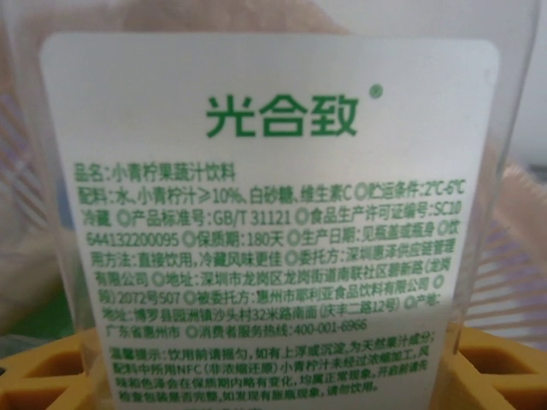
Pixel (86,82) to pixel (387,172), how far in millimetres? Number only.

39

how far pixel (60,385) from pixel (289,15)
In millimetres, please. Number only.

70

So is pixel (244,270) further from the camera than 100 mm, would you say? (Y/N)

N

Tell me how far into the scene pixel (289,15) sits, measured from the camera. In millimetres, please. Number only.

41

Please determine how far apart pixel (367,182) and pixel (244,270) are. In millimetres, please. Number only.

20

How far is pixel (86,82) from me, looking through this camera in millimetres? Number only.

40

